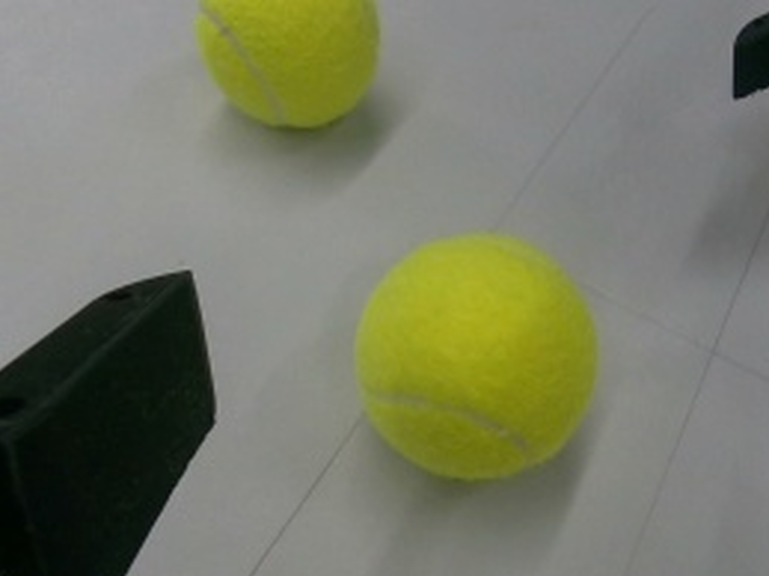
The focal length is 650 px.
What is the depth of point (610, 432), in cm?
21.0
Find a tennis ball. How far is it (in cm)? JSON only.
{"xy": [473, 345], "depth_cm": 14.8}
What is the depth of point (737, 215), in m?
0.267
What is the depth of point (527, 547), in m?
0.188
